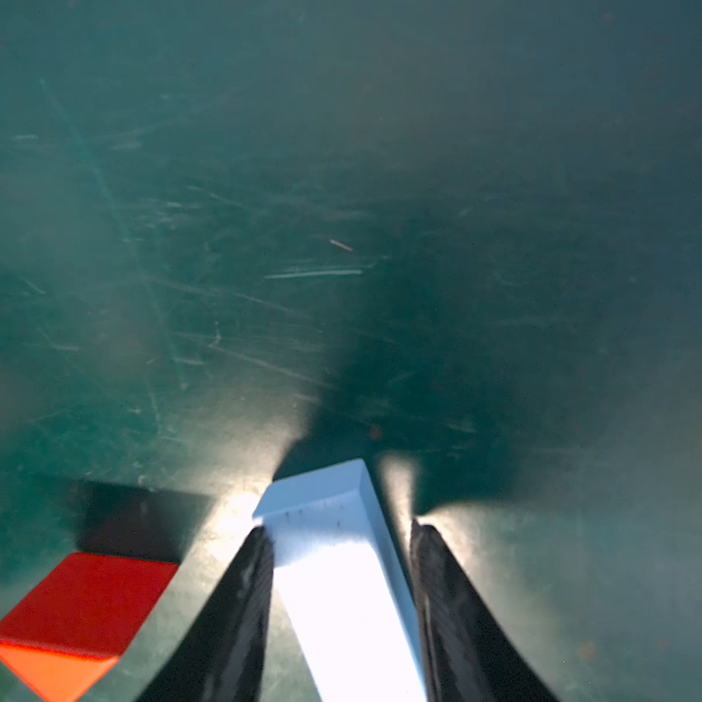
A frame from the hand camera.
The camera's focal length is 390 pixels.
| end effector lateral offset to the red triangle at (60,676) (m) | 0.072 to the left |
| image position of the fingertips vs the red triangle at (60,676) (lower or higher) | higher |
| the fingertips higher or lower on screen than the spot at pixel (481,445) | lower |
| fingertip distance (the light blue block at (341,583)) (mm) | 5 |
